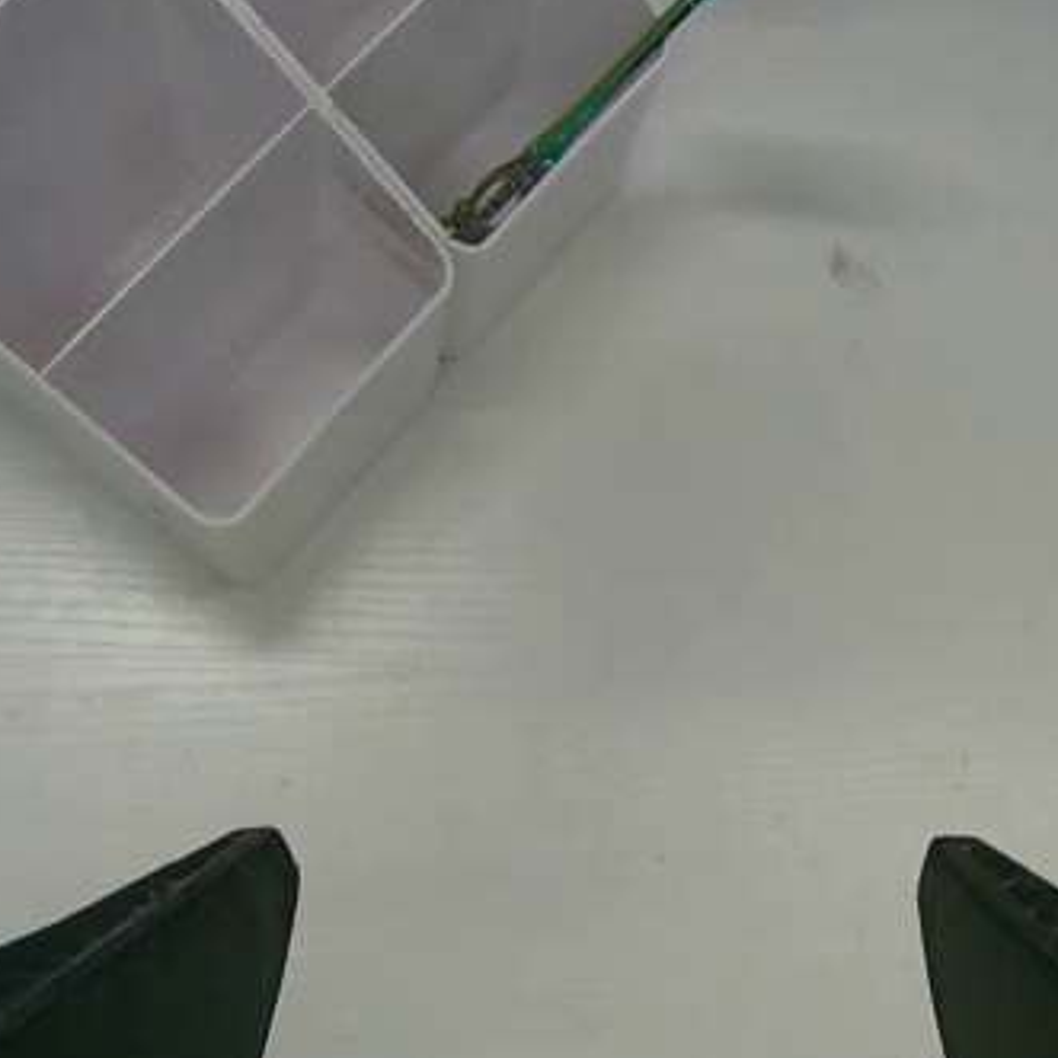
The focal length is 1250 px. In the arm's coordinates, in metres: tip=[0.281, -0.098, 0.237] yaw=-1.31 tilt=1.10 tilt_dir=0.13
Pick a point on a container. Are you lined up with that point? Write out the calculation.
Container: pixel (314, 123)
Going straight down, the gripper lands at: (448, 919)
Error right in the image ~ -0.046 m
Error up in the image ~ 0.184 m
Image right, in the arm's axes = (cos(yaw), sin(yaw)) = (cos(-1.31), sin(-1.31)) = (0.258, -0.966)
Image up, in the arm's axes = (-sin(yaw), cos(yaw)) = (0.966, 0.258)
Move = error right * image right + error up * image up = -0.046 * (0.258, -0.966) + 0.184 * (0.966, 0.258) = (0.166, 0.092) m
New position = tip + move = (0.281, -0.098) + (0.166, 0.092) = (0.447, -0.006) m
Distance to move = sqrt(0.166**2 + 0.092**2) = 0.190 m
Lined up (within 0.02 m)? 0.190 >= 0.02, so no
